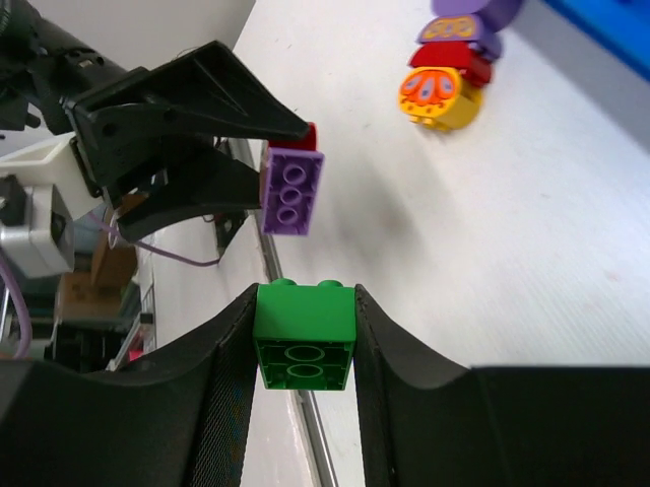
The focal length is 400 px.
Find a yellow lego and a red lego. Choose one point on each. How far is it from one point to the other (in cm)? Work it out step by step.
Yellow lego: pixel (439, 100), depth ≈ 30.0 cm
Red lego: pixel (454, 55), depth ≈ 29.4 cm
Offset across the image ≈ 3.4 cm
Depth offset = 30.0 − 29.4 = 0.6 cm
Distance = √(offset across the image² + depth offset²) = √(3.4² + 0.6²) = 3.5 cm
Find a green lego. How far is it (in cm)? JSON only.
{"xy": [306, 324], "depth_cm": 12.4}
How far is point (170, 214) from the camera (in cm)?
28.0
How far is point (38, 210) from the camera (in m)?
0.21
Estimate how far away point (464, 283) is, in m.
0.30
